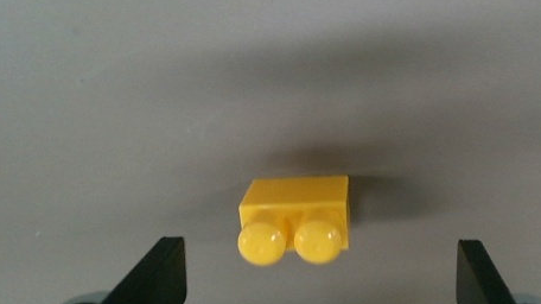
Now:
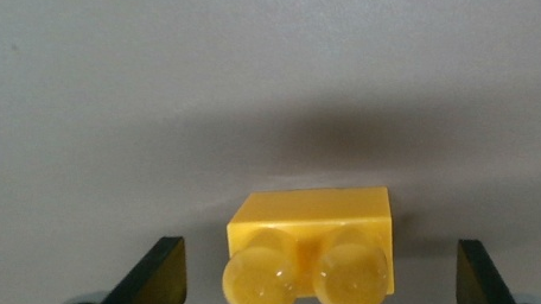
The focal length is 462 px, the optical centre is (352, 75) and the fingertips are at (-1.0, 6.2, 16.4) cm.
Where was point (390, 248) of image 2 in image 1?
[345, 221]
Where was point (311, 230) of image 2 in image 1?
[294, 210]
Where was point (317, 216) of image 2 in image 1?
[298, 200]
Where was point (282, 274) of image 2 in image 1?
[275, 239]
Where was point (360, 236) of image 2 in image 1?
[325, 214]
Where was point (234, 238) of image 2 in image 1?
[243, 214]
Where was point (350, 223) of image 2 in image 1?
[320, 205]
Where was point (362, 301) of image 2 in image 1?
[324, 254]
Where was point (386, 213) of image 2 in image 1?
[343, 198]
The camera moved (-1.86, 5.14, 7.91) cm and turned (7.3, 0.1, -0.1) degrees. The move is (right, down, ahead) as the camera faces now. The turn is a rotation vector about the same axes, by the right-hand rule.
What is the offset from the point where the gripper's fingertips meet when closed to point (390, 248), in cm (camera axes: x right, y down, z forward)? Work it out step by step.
Same point in image 1: (345, 221)
Lens distortion: small
With the camera's turn undone = (345, 221) rotated by (-7.3, -0.1, 0.1) degrees = (343, 289)
Disparity in x = 343 - 390 = -47 px
Pixels from centre = 343 - 352 = -9 px
Depth = (focal length × move right - pixels from centre × move ahead) / disparity = (462 × (-1.86) - (-9) × 7.91) / (-47) = (-859.32 - (-71.19)) / (-47) = -788.13 / (-47) = 16.8 cm
Right of the camera = (x - centre x) × depth / focal length = (390 - 352) × 16.8 / 462 = 1.4 cm
Down from the camera = (y - centre y) × depth / focal length = (248 - 75) × 16.8 / 462 = 6.3 cm
From the fingertips = (right, down, depth) - fingertips = (1.4, 6.3, 16.8) - (-1.0, 6.2, 16.4) = (2.4, 0.1, 0.4) cm
Between the fingers? maybe
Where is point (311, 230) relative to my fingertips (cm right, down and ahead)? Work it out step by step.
Same point in image 1: (294, 210)
Lens distortion: small
With the camera's turn undone = (294, 210) rotated by (-7.3, -0.1, 0.1) degrees = (290, 277)
Disparity in y = 277 - 230 = 47 px
Pixels from centre = 277 - 75 = 202 px
Depth = (focal length × move down - pixels from centre × move ahead) / disparity = (462 × 5.14 - 202 × 7.91) / 47 = (2374.68 - 1597.82) / 47 = 776.86 / 47 = 16.5 cm
Right of the camera = (x - centre x) × depth / focal length = (311 - 352) × 16.5 / 462 = -1.5 cm
Down from the camera = (y - centre y) × depth / focal length = (230 - 75) × 16.5 / 462 = 5.5 cm
From the fingertips = (right, down, depth) - fingertips = (-1.5, 5.5, 16.5) - (-1.0, 6.2, 16.4) = (-0.5, -0.7, 0.1) cm
Between the fingers? yes
